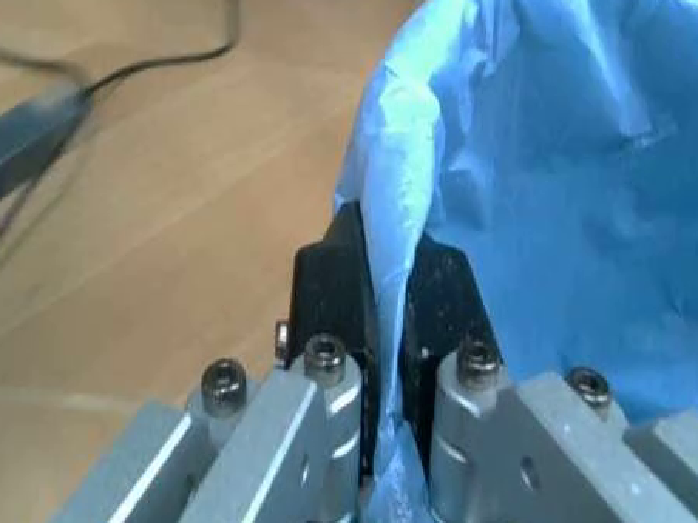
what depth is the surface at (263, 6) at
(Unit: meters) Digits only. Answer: 0.733
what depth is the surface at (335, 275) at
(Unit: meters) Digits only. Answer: 0.098
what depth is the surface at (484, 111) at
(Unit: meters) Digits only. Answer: 0.148
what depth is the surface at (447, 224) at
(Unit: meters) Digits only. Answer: 0.168
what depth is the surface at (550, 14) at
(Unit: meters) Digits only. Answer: 0.135
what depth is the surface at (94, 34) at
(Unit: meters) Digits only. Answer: 0.646
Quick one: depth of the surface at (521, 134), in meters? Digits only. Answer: 0.160
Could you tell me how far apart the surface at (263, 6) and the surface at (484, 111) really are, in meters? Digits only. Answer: 0.660
